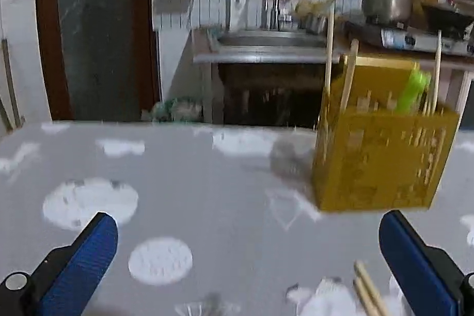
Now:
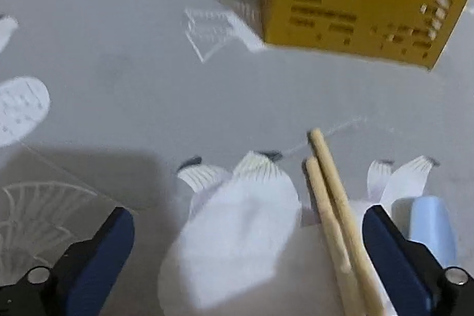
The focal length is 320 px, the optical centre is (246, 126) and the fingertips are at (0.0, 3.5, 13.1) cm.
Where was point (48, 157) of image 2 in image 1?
[203, 290]
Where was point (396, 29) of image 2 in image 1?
[402, 189]
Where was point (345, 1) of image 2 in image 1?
[368, 180]
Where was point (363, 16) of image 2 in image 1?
[380, 187]
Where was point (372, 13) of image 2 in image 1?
[385, 183]
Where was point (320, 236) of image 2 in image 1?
out of view
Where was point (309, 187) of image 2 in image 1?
[358, 293]
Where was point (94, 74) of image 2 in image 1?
[218, 238]
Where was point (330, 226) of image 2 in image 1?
[372, 312]
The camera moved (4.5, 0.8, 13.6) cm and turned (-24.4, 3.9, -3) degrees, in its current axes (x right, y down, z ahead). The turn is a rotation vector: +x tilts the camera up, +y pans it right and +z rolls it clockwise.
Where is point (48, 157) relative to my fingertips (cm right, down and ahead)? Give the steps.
Same point in image 1: (203, 290)
Lens distortion: too large to triangulate
Estimated depth ≈ 14.5 cm
Right of the camera ≈ -10.4 cm
Down from the camera ≈ 1.7 cm
From the fingertips = (right, down, depth) - fingertips = (-10.4, 1.7, 14.5) - (0.0, 3.5, 13.1) = (-10.4, -1.8, 1.4) cm
Between the fingers? no
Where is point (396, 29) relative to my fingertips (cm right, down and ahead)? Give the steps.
Same point in image 1: (402, 189)
Lens distortion: too large to triangulate
Estimated depth ≈ 21.3 cm
Right of the camera ≈ 11.3 cm
Down from the camera ≈ -7.3 cm
From the fingertips = (right, down, depth) - fingertips = (11.3, -7.3, 21.3) - (0.0, 3.5, 13.1) = (11.3, -10.8, 8.2) cm
Between the fingers? no
